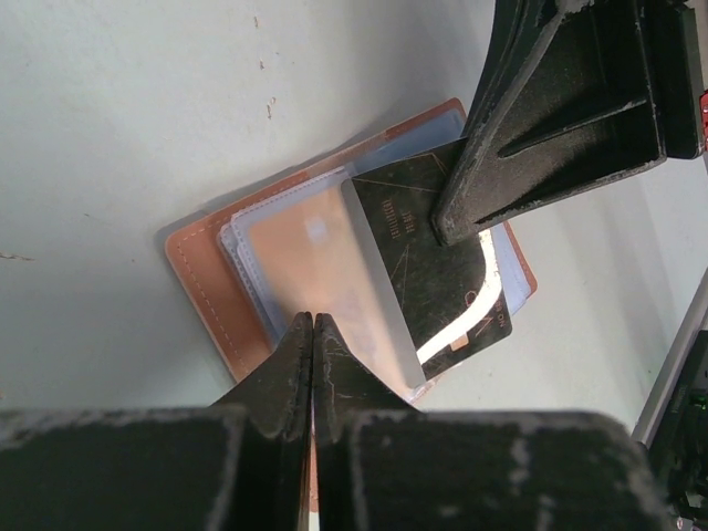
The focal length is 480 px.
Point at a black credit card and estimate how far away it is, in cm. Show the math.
Pixel: (441, 276)
Opposite edges: (407, 159), (476, 351)
Size in pixels = √((476 - 407)² + (351 - 159)²) = 204 px
Real size ≈ 8.3 cm
Distance = focal length · real size / size in pixels = 480 · 8.3 / 204 = 19.5 cm
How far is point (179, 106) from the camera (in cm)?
14.6
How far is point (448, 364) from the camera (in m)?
0.191
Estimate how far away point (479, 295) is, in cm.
19.3
